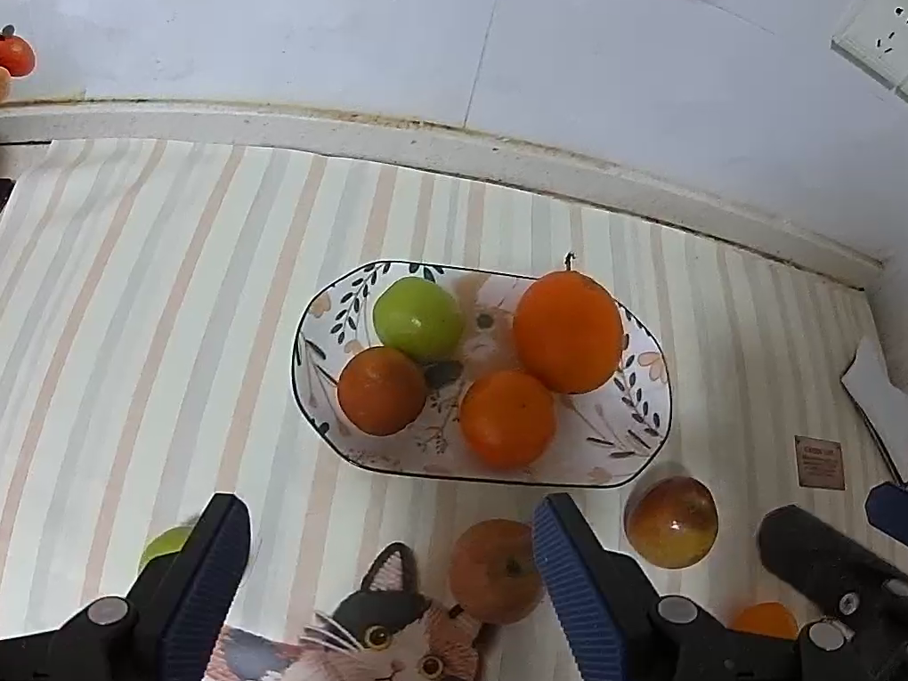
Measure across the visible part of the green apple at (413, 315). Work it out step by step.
True span ≈ 6.1 cm
Edges: (378, 297), (462, 341)
Apparent span = √((462 - 378)² + (341 - 297)²) = 95 px
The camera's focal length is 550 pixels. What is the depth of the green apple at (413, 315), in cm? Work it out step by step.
Distance = focal length · true span / apparent span = 550 · 6.1 / 95 = 35.3 cm
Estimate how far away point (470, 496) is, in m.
0.35
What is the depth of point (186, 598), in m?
0.08
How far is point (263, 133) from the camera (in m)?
0.46
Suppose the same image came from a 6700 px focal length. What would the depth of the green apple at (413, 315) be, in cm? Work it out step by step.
Distance = focal length · true span / apparent span = 6700 · 6.1 / 95 = 430.2 cm
